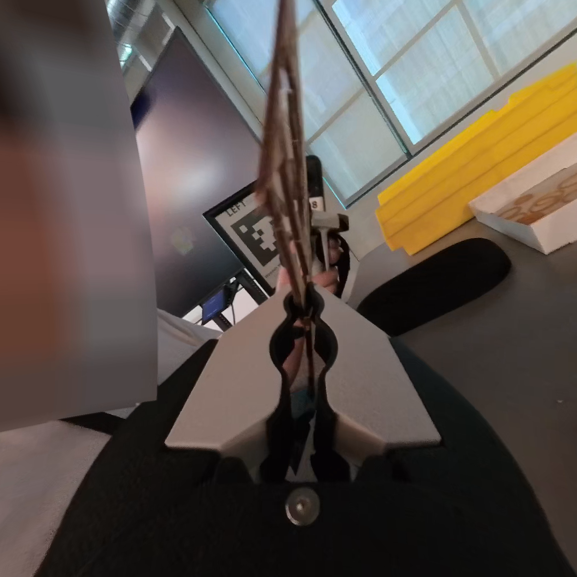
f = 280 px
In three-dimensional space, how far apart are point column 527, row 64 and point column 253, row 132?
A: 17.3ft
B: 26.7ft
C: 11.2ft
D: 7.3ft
D: 7.3ft

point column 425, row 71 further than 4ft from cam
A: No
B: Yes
B: Yes

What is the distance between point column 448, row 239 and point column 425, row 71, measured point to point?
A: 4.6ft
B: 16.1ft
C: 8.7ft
C: 8.7ft

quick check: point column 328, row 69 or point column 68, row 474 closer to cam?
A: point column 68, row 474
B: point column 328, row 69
A: point column 68, row 474

